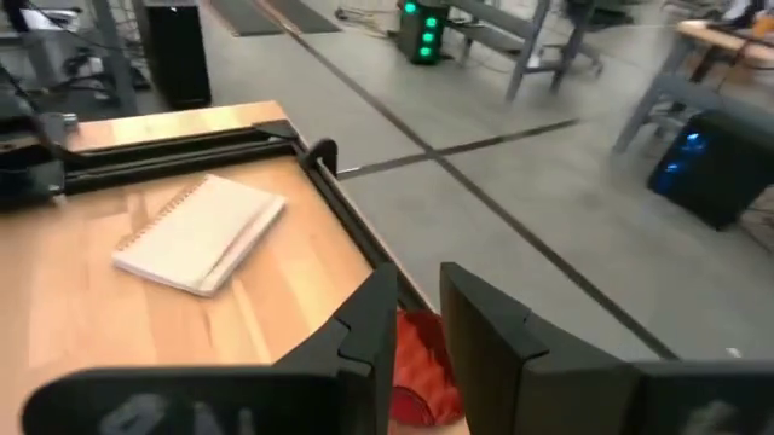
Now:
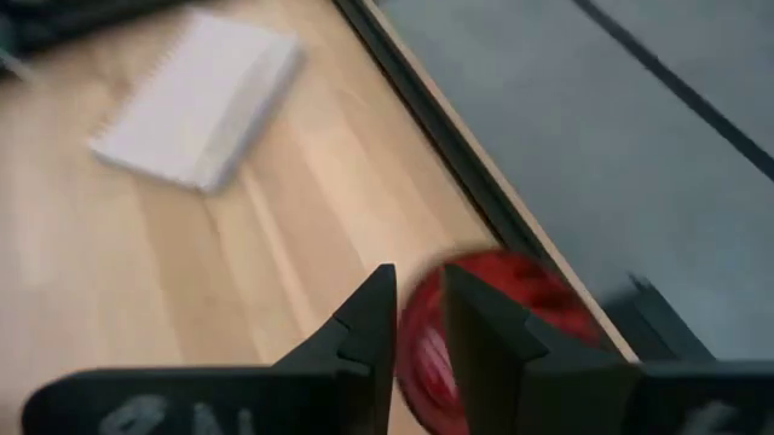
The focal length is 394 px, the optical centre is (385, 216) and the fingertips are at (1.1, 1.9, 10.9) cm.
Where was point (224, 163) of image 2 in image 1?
[220, 276]
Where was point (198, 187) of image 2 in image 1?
[198, 292]
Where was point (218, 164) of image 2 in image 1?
[216, 276]
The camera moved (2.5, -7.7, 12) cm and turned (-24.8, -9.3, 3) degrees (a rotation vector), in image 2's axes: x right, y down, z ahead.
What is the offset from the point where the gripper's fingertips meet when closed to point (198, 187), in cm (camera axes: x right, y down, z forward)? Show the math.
In image 1: (198, 292)
Lens distortion: small
Corrected for the turn = (198, 292) rotated by (24.8, 9.3, -3) degrees = (271, 127)
Parallax in x = 271 - 198 = 73 px
Pixels from centre = 271 - 385 = -114 px
Depth = (focal length × move right - pixels from centre × move ahead) / parallax = (394 × 2.5 - (-114) × 12) / 73 = (985 - (-1368)) / 73 = 2353 / 73 = 32.2 cm
Right of the camera = (x - centre x) × depth / focal length = (198 - 385) × 32.2 / 394 = -15.3 cm
Down from the camera = (y - centre y) × depth / focal length = (187 - 216) × 32.2 / 394 = -2.4 cm
Offset = (right, down, depth) - fingertips = (-15.3, -2.4, 32.2) - (1.1, 1.9, 10.9) = (-16.4, -4.3, 21.3) cm
If I closed now, would that point be between the fingertips? no
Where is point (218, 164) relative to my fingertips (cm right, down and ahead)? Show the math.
In image 1: (216, 276)
Lens distortion: small
Corrected for the turn = (216, 276) rotated by (24.8, 9.3, -3) degrees = (284, 110)
Parallax in x = 284 - 218 = 66 px
Pixels from centre = 284 - 385 = -101 px
Depth = (focal length × move right - pixels from centre × move ahead) / parallax = (394 × 2.5 - (-101) × 12) / 66 = (985 - (-1212)) / 66 = 2197 / 66 = 33.3 cm
Right of the camera = (x - centre x) × depth / focal length = (218 - 385) × 33.3 / 394 = -14.1 cm
Down from the camera = (y - centre y) × depth / focal length = (164 - 216) × 33.3 / 394 = -4.4 cm
Offset = (right, down, depth) - fingertips = (-14.1, -4.4, 33.3) - (1.1, 1.9, 10.9) = (-15.2, -6.3, 22.4) cm
If I closed now, would that point be between the fingertips? no
